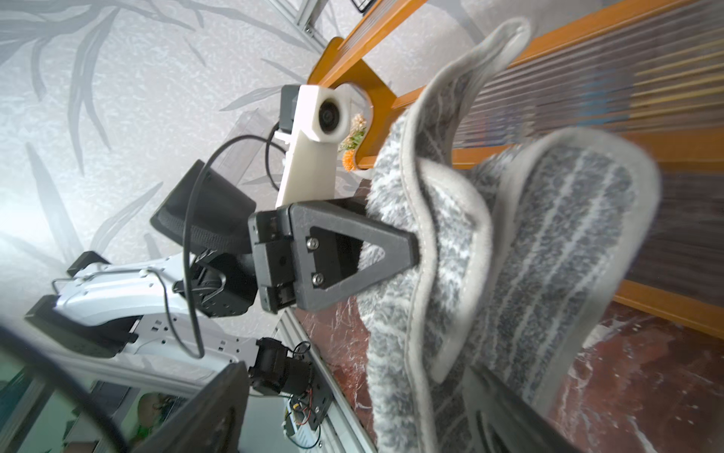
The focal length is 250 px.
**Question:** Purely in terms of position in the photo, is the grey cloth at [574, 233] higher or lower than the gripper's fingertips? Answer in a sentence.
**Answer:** The grey cloth at [574, 233] is higher in the photo.

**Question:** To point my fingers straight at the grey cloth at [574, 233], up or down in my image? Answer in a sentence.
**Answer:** From the wrist cam's viewpoint, getting the tool on the grey cloth means going up.

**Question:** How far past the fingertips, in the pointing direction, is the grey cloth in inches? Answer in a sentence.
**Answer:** Looking down the gripper's axis, the fingertips are behind the grey cloth by 1.2 inches.

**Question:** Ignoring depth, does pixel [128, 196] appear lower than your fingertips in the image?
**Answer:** No.

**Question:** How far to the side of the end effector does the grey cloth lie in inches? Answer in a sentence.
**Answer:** The TCP must translate sideways to align with the grey cloth, by 3.5 inches to the right.

